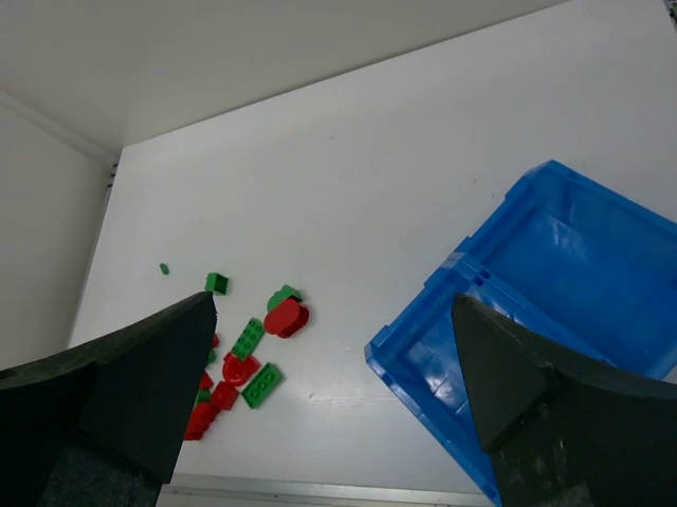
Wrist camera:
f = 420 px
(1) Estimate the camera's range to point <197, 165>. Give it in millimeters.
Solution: 870mm
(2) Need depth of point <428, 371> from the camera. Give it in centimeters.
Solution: 52.7cm
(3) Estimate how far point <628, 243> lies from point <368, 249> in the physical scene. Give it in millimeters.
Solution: 330mm
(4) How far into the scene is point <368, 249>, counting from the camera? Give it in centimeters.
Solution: 63.0cm
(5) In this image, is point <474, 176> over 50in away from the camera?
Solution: no
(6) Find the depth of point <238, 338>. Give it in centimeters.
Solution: 66.5cm
